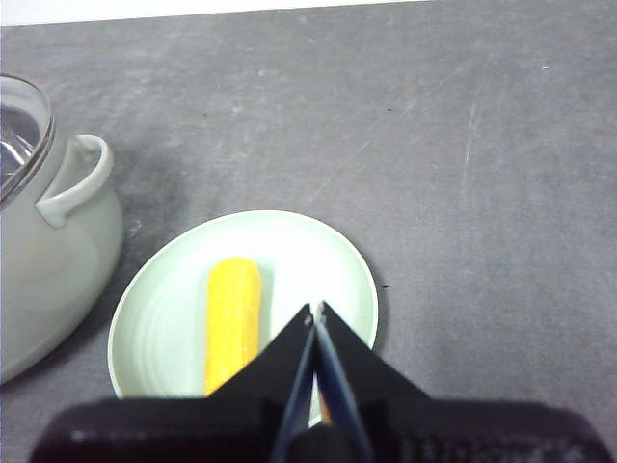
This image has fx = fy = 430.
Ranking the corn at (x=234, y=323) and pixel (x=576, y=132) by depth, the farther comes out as pixel (x=576, y=132).
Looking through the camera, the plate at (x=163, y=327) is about 34.7 centimeters away.
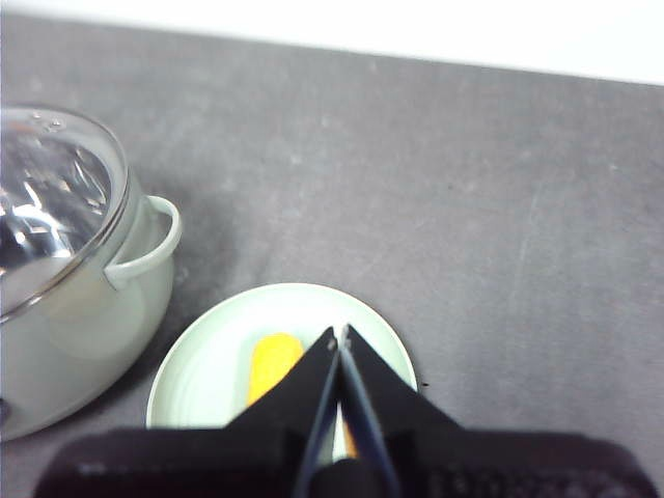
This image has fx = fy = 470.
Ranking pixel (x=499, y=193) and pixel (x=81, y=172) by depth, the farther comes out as pixel (x=499, y=193).
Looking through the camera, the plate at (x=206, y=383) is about 38.0 centimeters away.
